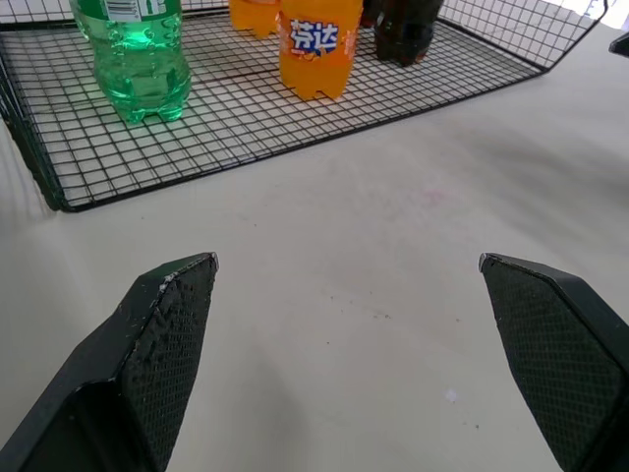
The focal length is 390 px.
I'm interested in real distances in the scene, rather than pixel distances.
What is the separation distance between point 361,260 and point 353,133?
0.424 ft

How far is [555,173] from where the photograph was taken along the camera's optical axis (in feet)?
0.978

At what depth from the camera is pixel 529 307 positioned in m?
0.081

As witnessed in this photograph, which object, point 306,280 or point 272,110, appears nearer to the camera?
point 306,280

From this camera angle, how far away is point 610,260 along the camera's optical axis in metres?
0.237

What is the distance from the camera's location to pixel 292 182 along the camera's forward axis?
0.251 meters

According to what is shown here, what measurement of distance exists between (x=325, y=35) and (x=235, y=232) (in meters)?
0.170

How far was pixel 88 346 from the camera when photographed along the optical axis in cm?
6.1

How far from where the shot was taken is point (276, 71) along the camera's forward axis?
35.8 centimetres

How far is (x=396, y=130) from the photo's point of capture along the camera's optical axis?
1.026 ft

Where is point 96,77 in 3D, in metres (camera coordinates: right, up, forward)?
(-0.146, 0.108, 0.257)

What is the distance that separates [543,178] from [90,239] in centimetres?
30.6

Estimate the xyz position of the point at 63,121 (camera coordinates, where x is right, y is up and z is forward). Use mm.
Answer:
(-175, 81, 267)

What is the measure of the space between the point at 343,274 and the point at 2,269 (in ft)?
0.536

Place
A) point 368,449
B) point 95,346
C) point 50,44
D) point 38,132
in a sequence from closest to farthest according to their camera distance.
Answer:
point 95,346 < point 368,449 < point 38,132 < point 50,44

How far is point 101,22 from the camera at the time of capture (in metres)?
0.225

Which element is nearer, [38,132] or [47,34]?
[38,132]

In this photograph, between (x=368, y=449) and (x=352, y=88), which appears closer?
(x=368, y=449)

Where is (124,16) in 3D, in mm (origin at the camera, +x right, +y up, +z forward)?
(-111, 130, 224)

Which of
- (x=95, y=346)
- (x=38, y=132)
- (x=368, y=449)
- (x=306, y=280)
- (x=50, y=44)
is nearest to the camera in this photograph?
(x=95, y=346)

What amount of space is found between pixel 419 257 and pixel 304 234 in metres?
0.066

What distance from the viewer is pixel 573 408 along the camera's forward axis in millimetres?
67

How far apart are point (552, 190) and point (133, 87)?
0.990 ft
